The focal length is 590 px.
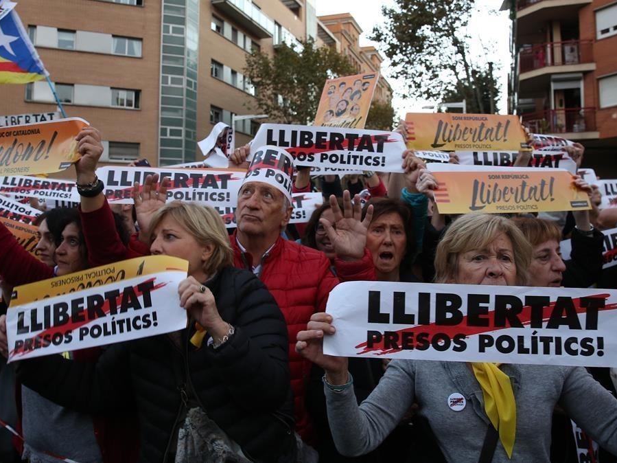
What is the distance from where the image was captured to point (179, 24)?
30827 millimetres

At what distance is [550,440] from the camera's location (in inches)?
87.9

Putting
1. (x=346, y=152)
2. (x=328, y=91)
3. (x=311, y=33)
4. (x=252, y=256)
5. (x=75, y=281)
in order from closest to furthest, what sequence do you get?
(x=75, y=281)
(x=252, y=256)
(x=346, y=152)
(x=328, y=91)
(x=311, y=33)

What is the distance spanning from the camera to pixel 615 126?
25.8 metres

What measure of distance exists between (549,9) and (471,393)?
30.6m

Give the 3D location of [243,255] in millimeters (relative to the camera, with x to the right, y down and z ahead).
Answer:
(-366, 138, 3309)

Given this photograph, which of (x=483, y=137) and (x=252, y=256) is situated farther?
(x=483, y=137)

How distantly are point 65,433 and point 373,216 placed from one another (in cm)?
218

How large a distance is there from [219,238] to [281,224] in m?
0.73

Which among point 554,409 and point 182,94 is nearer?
point 554,409

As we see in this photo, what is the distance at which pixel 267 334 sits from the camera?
8.05 feet

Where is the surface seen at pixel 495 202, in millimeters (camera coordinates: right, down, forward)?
(1339, -209, 4218)

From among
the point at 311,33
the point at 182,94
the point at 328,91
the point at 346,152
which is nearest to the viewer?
the point at 346,152

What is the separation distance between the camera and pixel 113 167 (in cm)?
448

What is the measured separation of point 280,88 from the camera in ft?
103

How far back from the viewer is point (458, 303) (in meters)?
2.26

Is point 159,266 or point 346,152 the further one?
point 346,152

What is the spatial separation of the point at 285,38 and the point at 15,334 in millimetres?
42380

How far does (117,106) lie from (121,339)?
29071 millimetres

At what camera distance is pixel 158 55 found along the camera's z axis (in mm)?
30399

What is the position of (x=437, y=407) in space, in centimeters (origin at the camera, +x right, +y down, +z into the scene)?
(49, 67, 223)

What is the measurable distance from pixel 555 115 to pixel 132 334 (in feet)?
94.2

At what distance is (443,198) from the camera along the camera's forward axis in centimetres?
413
